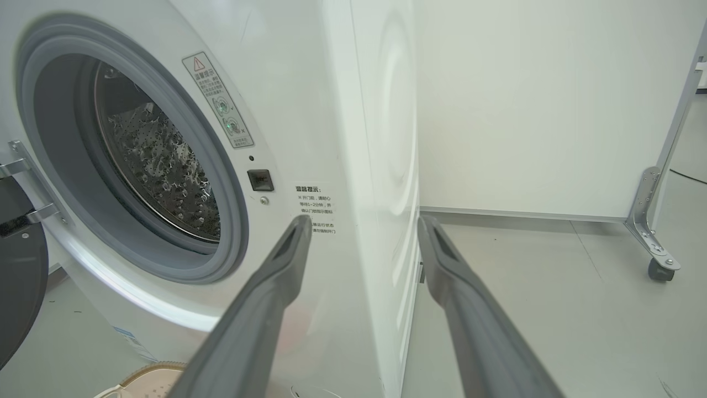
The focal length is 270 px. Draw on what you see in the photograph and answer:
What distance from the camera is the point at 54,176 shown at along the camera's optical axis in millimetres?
359

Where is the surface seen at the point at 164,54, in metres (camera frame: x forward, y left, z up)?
(0.214, 0.148, 0.128)

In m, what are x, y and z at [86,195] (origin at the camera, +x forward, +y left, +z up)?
(0.388, 0.387, 0.027)

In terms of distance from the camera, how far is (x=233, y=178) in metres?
0.261

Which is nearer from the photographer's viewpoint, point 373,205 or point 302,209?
point 302,209

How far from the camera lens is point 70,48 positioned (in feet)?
0.777

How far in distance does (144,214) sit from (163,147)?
0.117m

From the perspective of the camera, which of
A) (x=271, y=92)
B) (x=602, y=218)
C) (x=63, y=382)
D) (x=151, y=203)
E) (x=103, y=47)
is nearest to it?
(x=271, y=92)

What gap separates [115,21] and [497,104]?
74.9 cm

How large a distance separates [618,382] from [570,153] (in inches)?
20.78

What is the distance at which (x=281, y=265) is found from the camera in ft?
0.270

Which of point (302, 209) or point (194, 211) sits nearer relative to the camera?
point (302, 209)

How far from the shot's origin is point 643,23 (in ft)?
1.700

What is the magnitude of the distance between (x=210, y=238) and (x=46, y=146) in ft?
0.767

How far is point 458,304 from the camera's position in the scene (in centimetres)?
7.2

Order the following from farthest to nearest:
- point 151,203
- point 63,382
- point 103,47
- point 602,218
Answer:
point 602,218
point 63,382
point 151,203
point 103,47

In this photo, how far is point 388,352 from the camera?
34.8cm

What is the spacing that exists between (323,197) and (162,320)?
1.321 ft

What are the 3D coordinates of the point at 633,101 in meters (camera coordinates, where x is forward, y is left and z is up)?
(0.591, -0.654, 0.259)

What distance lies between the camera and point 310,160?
0.669 feet

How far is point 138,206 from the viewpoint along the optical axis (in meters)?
0.442

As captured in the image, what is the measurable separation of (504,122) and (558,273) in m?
0.423

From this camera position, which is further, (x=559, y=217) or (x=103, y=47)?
(x=559, y=217)
